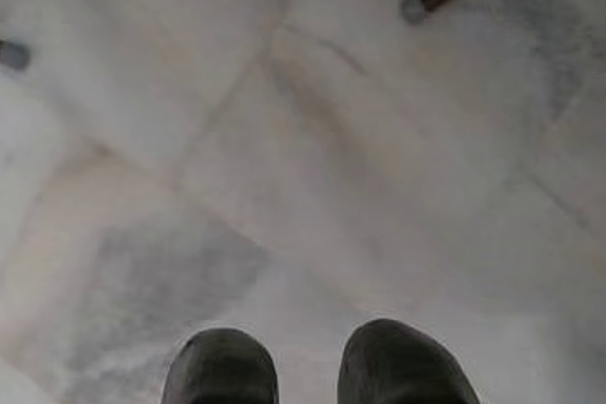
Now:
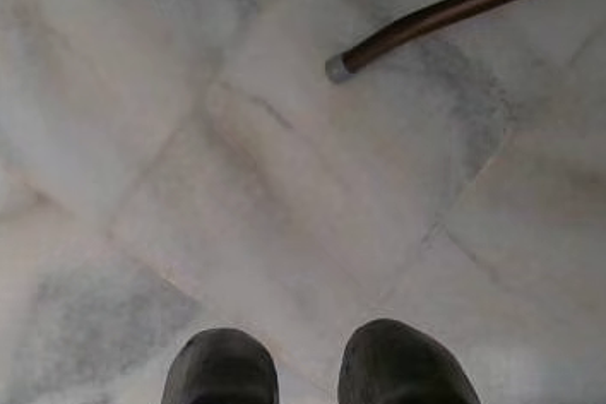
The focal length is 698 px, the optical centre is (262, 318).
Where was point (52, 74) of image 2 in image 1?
[110, 22]
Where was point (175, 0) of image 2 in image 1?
out of view
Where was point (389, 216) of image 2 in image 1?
[469, 160]
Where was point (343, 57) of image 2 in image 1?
out of view
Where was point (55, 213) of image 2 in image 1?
[117, 165]
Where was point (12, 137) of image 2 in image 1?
[70, 89]
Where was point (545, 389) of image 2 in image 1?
out of view
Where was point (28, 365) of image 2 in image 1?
[93, 322]
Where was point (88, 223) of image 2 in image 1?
[152, 175]
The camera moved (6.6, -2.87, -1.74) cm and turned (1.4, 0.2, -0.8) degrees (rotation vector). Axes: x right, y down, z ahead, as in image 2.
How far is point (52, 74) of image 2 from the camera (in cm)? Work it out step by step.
In image 1: (110, 22)
Lens distortion: small
Corrected for the turn = (110, 22) rotated by (-1.4, -0.2, 0.8) degrees = (113, 40)
Shift in x = 113 − 52 = 61 px
Pixels from centre = 113 − 262 = -149 px
Depth = (focal length × move right − pixels from centre × move ahead) ÷ shift = (698 × 6.6 − (-149) × (-1.74)) ÷ 61 = (4606.8 − 259.26) ÷ 61 = 4347.54 ÷ 61 = 71.3 cm
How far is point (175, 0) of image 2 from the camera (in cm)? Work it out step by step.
In image 1: out of view, so can't triangulate
Depth by eye ≈ 69.1 cm
